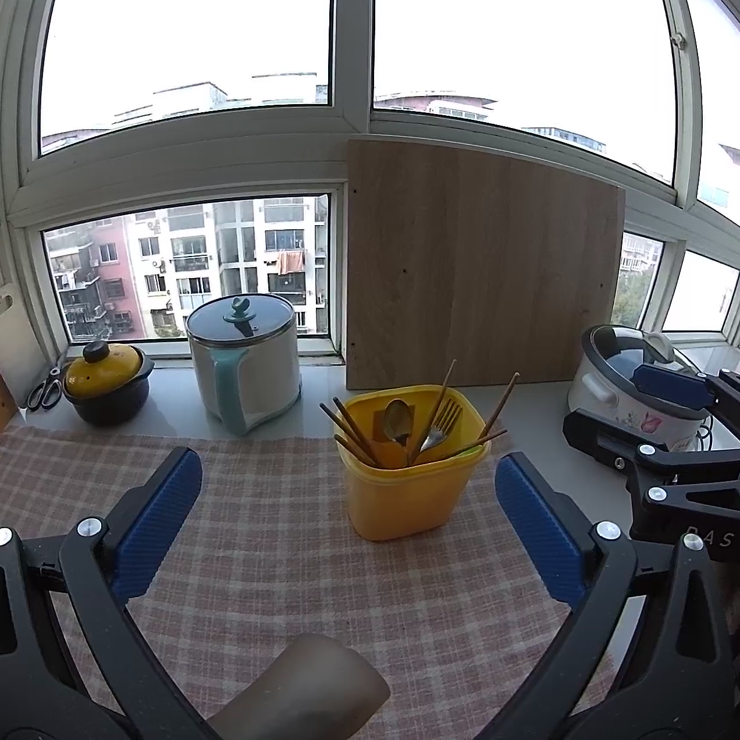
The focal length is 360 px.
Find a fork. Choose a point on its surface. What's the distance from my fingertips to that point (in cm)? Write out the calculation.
Where the fingertips would meet: pixel (344, 444), depth ~ 13.1 cm
Fork: pixel (448, 415), depth ~ 38.6 cm
Ahead = object depth - fingertip depth = 38.6 - 13.1 = 25.5 cm
Right of the fingertips ~ 11.6 cm
Down from the fingertips ~ 3.7 cm
Distance = sqrt(ahead**2 + right**2 + down**2) = sqrt(25.5**2 + 11.6**2 + 3.7**2) = 28.3 cm
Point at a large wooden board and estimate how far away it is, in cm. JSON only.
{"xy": [481, 258], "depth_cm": 54.1}
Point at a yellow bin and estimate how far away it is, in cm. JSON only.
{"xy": [390, 505], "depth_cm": 31.5}
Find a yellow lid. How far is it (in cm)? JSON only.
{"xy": [103, 368], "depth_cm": 47.8}
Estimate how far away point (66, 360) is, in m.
0.64
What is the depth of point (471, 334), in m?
0.59
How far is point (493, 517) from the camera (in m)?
0.38
